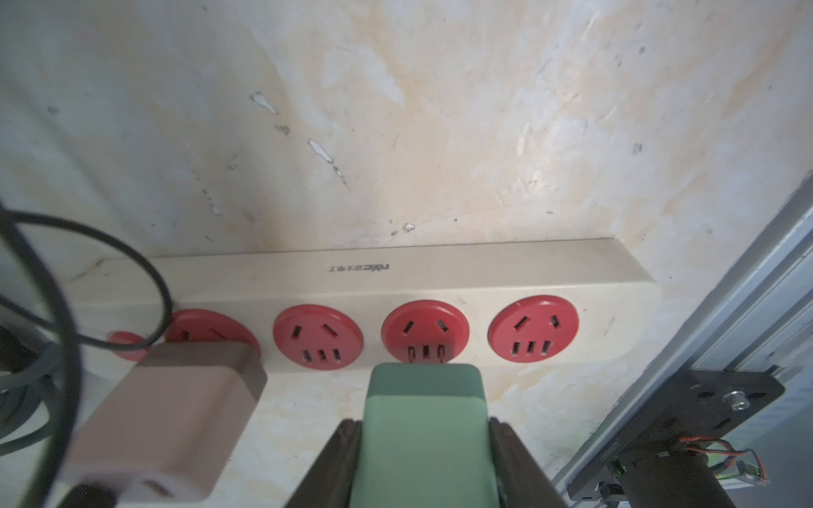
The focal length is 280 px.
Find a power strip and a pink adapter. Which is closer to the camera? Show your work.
Power strip: pixel (439, 272), depth ≈ 11.2 cm
Pink adapter: pixel (176, 409), depth ≈ 8.8 cm
Comparison: 8.8 < 11.2
Answer: pink adapter
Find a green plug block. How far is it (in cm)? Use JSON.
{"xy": [424, 396], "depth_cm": 8.5}
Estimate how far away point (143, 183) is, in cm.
10.6
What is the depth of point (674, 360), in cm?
17.5
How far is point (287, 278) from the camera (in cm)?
11.0
